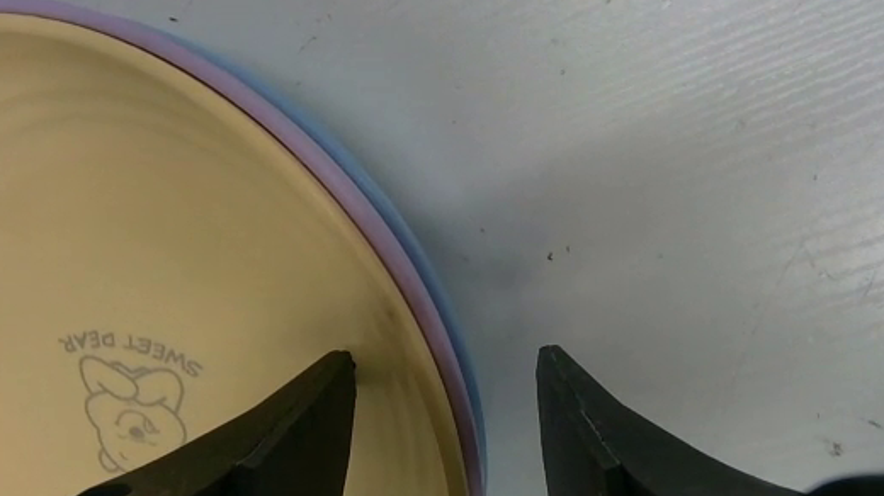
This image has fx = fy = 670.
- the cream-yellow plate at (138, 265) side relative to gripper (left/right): left
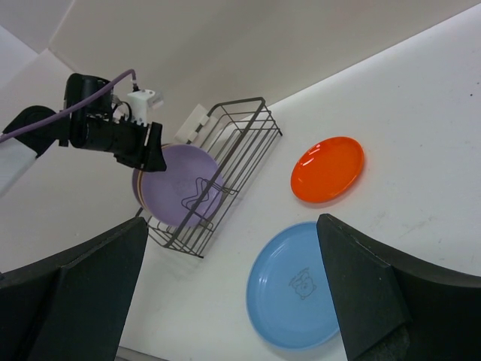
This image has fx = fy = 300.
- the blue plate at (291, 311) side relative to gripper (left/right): right
